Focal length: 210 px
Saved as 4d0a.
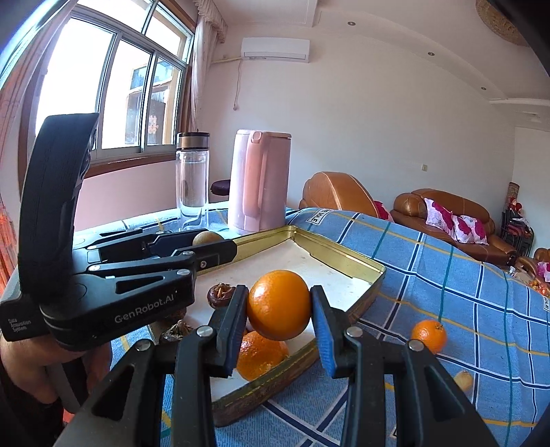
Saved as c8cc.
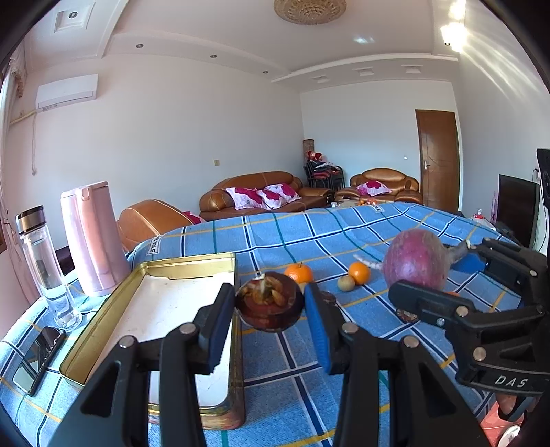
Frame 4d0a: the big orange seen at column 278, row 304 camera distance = 9.8 centimeters
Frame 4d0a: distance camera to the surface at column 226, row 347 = 7.0 centimeters
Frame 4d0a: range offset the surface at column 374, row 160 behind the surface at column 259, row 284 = 215.3 centimeters
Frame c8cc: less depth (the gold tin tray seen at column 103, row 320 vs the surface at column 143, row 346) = the surface at column 143, row 346
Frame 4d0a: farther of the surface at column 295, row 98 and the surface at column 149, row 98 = the surface at column 295, row 98
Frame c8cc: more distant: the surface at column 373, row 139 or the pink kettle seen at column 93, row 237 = the surface at column 373, row 139
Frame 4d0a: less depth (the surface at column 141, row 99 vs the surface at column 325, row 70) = the surface at column 141, row 99
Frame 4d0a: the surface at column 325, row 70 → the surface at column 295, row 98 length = 54.7 centimeters
